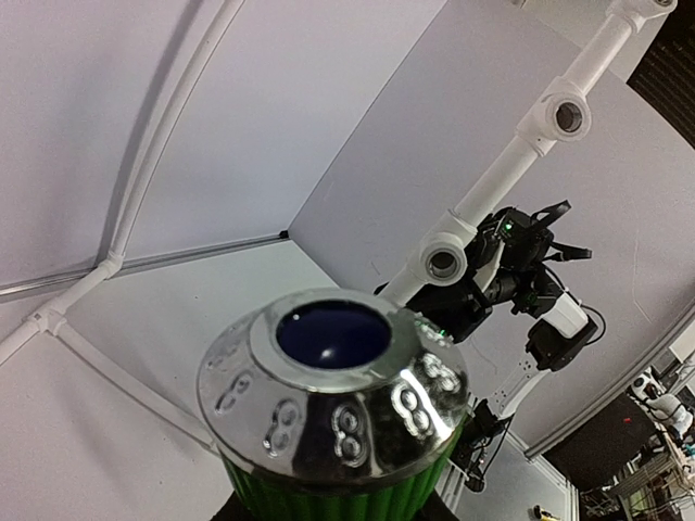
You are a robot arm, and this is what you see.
Could you tell me how far apart the point at x=25, y=252 and the point at x=234, y=343 really are, in cm? Tell me briefly.
approx 64.1 centimeters

Can you tell how far the point at x=25, y=252 is from the camera, in cm? Tell me briefly.
Approximately 46.3 centimeters.

Depth of the point at x=635, y=230 from the viewer, in cm? Tell me briefly.
Somewhere near 71.5 centimeters.

From the camera's point of view, which is nearer: the point at x=381, y=262 or the point at x=630, y=447? Tell me briefly.
The point at x=381, y=262 is closer.

